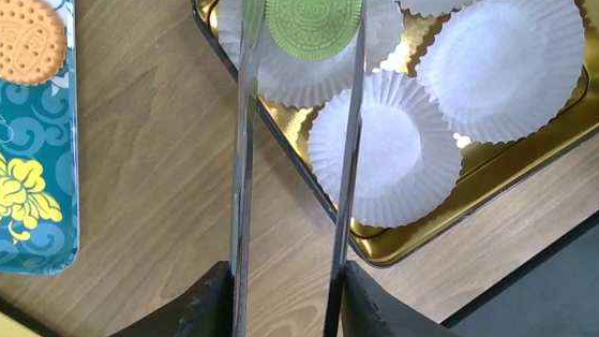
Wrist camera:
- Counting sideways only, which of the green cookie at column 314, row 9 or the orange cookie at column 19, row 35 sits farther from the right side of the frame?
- the orange cookie
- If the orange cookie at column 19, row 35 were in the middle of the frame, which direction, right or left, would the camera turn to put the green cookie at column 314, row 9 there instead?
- right
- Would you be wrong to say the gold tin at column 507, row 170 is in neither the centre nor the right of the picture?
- yes
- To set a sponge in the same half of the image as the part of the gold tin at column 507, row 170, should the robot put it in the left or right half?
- right
